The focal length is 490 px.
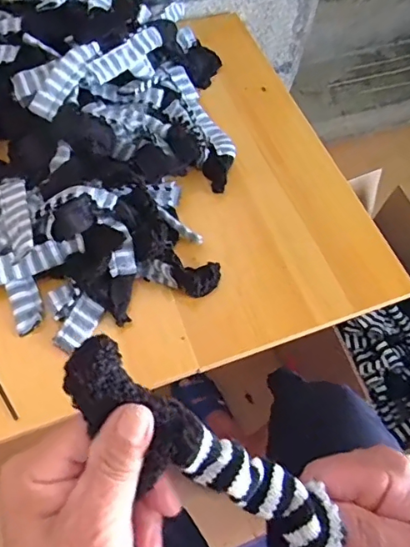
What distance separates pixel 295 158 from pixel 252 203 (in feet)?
0.364

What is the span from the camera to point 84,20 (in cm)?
65.5

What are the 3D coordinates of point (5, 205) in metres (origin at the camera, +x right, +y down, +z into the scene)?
(-0.241, -0.083, 0.590)

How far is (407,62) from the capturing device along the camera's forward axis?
1367mm

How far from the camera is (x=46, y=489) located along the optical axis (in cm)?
23.2

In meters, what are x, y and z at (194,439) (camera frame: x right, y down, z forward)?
(-0.005, 0.076, 0.241)

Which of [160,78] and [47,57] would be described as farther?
[160,78]

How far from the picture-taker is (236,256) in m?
0.642

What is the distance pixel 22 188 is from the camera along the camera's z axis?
605mm

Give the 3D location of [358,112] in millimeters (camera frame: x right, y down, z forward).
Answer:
(482, -505, 1503)

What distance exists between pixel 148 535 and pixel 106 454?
0.057 m

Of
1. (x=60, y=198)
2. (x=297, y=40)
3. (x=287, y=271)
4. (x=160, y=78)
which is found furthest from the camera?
(x=297, y=40)

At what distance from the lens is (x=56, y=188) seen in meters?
0.624

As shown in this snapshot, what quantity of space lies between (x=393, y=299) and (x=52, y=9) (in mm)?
597

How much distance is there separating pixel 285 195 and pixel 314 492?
0.480 metres

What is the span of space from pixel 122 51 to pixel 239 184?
0.837ft

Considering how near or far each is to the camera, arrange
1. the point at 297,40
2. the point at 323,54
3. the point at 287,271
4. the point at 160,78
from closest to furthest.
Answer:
the point at 287,271 → the point at 160,78 → the point at 297,40 → the point at 323,54

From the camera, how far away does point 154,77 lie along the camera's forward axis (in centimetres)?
72.4

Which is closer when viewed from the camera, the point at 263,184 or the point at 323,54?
the point at 263,184

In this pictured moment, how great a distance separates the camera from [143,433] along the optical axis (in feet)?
0.771

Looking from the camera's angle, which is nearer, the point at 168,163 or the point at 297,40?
the point at 168,163

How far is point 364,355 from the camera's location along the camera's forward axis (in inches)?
39.78

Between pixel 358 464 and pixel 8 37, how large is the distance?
687 millimetres
